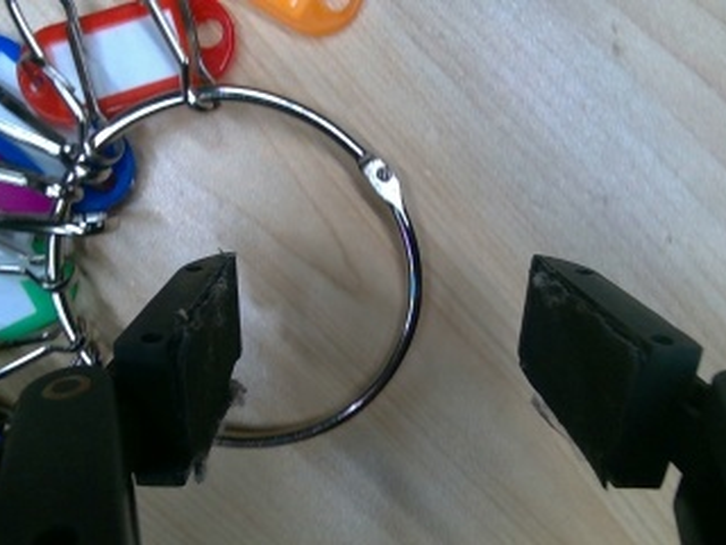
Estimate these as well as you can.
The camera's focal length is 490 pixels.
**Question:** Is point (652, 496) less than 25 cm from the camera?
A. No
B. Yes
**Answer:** B

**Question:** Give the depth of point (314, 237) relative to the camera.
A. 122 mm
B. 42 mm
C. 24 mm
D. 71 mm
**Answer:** A

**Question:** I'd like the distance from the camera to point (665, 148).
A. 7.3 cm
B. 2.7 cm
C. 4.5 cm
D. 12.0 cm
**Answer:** D

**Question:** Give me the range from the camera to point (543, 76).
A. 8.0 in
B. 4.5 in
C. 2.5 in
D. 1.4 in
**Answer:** B

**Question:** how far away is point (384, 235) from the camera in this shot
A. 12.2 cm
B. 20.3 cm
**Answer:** A

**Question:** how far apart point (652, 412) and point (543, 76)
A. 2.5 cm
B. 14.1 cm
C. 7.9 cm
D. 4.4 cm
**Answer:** C

